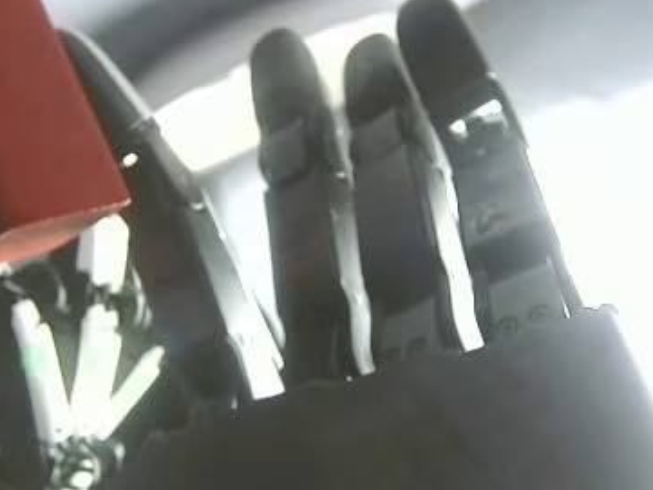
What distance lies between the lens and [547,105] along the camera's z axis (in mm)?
519

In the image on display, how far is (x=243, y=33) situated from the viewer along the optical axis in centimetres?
22.9

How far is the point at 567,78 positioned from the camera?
49.4cm

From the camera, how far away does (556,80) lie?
500mm

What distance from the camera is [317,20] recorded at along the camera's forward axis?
0.750 ft

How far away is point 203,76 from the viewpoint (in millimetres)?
225

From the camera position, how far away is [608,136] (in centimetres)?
50.9

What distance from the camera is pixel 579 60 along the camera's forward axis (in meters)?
0.478
